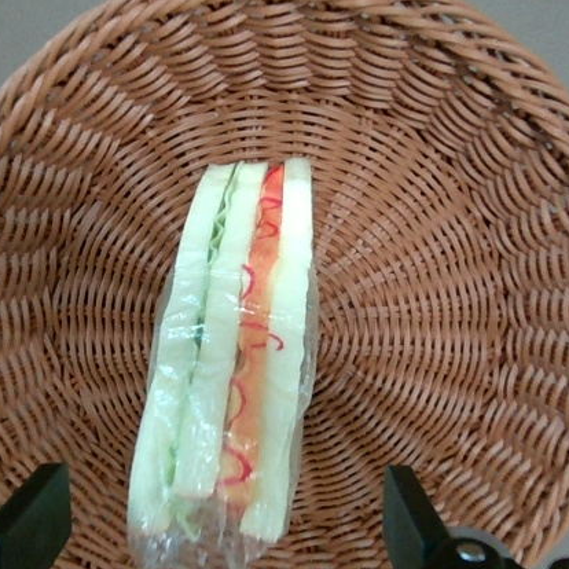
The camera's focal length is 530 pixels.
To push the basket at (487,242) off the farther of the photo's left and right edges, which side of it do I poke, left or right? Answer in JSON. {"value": "right"}
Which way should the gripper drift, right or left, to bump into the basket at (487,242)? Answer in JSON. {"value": "right"}
